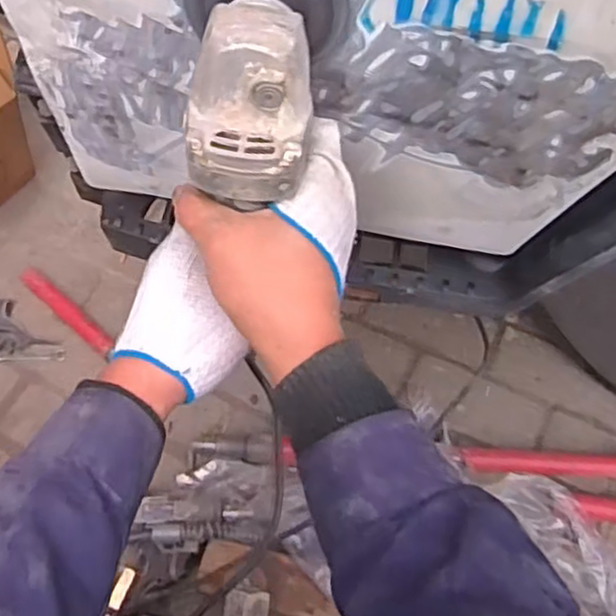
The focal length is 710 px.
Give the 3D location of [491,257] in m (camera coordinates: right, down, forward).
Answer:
(0.152, -0.045, 0.597)

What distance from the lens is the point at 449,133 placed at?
0.456 meters

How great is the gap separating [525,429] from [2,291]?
0.818 meters

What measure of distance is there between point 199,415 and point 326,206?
681 millimetres

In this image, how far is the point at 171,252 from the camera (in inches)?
18.20

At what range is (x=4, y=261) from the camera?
3.785 ft

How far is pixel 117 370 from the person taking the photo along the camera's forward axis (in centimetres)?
44.8

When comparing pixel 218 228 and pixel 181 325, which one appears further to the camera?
pixel 181 325

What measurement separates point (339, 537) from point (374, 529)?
23 mm

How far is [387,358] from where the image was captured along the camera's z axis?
3.478 feet

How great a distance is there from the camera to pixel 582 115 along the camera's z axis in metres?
0.421

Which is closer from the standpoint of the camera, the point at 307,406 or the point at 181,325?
the point at 307,406

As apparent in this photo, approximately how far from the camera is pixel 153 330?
17.77 inches

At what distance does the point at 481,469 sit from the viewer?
3.139 feet

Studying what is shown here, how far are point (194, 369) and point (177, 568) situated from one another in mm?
532

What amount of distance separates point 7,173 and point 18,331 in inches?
10.84

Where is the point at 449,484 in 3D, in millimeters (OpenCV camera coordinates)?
(73, 90, 384)

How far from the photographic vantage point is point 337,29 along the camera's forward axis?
15.30 inches

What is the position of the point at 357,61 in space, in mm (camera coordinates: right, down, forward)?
(30, -149, 417)

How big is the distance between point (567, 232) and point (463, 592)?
0.950 ft

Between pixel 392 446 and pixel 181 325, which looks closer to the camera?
pixel 392 446
